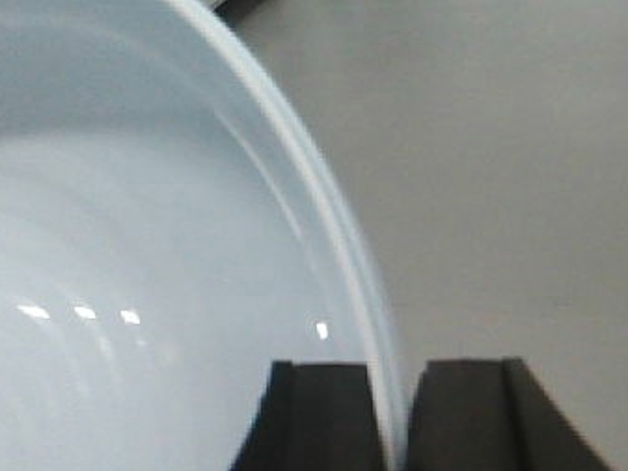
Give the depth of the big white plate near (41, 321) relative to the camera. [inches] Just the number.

6.6

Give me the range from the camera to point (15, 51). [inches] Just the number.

6.4

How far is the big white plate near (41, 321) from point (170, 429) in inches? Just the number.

1.2

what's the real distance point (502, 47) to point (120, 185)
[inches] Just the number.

106.1

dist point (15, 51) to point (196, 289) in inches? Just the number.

2.0

